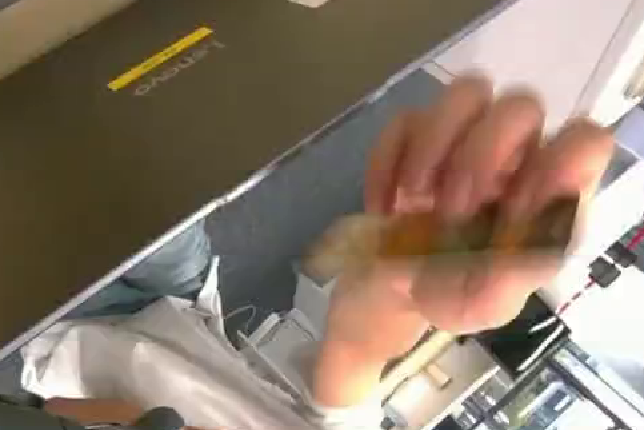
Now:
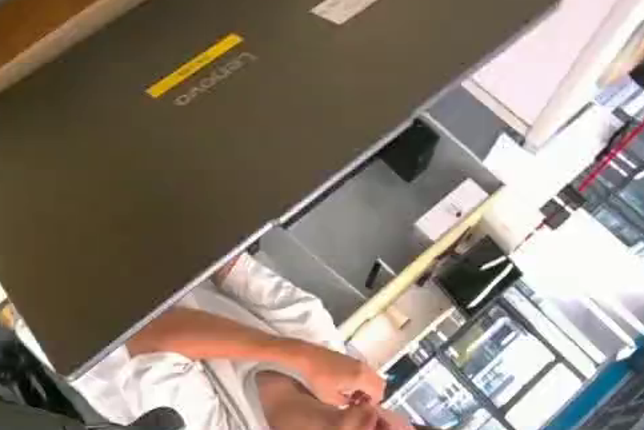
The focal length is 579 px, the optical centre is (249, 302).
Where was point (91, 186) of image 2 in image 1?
[34, 176]
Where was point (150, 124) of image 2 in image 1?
[106, 115]
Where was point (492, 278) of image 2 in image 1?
[542, 340]
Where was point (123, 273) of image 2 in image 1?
[47, 260]
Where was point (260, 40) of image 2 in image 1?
[231, 29]
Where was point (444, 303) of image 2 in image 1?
[489, 364]
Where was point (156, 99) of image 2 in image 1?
[116, 92]
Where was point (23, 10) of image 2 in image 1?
out of view
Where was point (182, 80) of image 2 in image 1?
[144, 73]
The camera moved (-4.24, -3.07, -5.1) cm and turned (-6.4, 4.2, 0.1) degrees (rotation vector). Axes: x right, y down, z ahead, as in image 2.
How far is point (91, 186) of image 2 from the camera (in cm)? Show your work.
In image 1: (34, 176)
Lens distortion: small
Corrected for the turn = (34, 176) rotated by (6.4, -4.2, -0.1) degrees = (-24, 102)
Disparity in x = -24 − 91 = -115 px
Pixels from centre = -24 − 249 = -273 px
Depth = (focal length × move right − pixels from centre × move ahead) / disparity = (579 × (-4.24) − (-273) × (-5.1)) / (-115) = (-2454.96 − 1392.3) / (-115) = -3847.26 / (-115) = 33.5 cm
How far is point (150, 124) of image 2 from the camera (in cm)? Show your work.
In image 1: (106, 115)
Lens distortion: small
Corrected for the turn = (106, 115) rotated by (6.4, -4.2, -0.1) degrees = (52, 36)
Disparity in x = 52 − 150 = -98 px
Pixels from centre = 52 − 249 = -197 px
Depth = (focal length × move right − pixels from centre × move ahead) / disparity = (579 × (-4.24) − (-197) × (-5.1)) / (-98) = (-2454.96 − 1004.7) / (-98) = -3459.66 / (-98) = 35.3 cm
